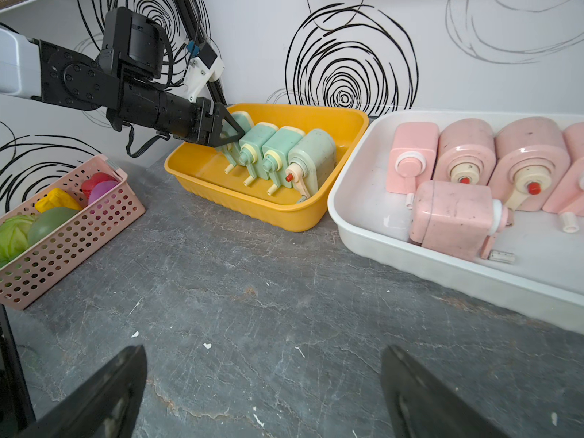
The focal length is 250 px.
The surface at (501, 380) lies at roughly 242 mm from the camera.
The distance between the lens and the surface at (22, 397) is 287 mm.
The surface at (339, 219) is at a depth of 294 mm.
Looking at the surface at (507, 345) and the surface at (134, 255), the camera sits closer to the surface at (507, 345).
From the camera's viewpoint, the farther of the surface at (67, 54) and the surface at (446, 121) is the surface at (446, 121).
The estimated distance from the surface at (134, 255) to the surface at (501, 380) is 514 mm.
